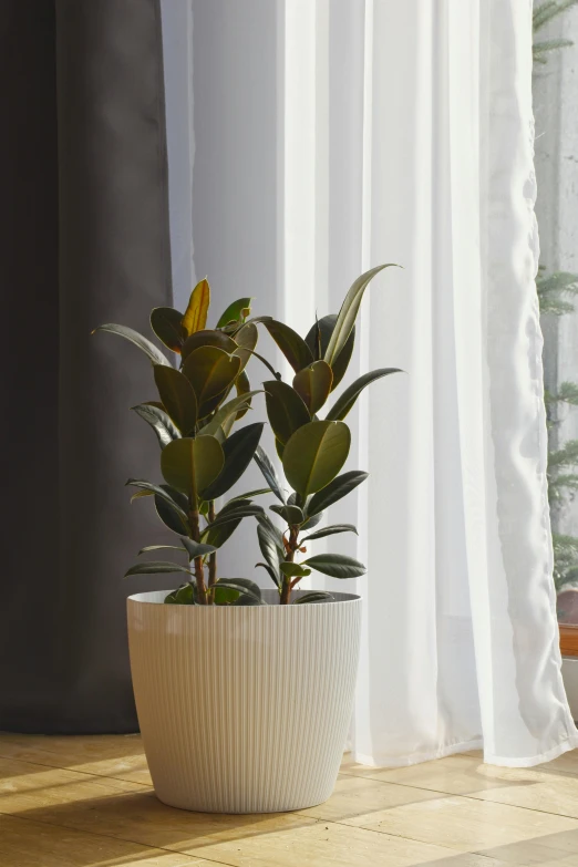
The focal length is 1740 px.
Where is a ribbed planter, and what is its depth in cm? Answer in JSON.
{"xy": [244, 699], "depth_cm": 216.0}
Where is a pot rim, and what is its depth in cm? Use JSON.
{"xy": [239, 608], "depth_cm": 215.9}
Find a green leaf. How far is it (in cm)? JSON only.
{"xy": [350, 312], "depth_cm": 221.9}
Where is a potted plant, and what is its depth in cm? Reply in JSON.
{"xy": [238, 633], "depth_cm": 215.8}
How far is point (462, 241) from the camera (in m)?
2.53
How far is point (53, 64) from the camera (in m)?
2.88
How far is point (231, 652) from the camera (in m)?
2.16
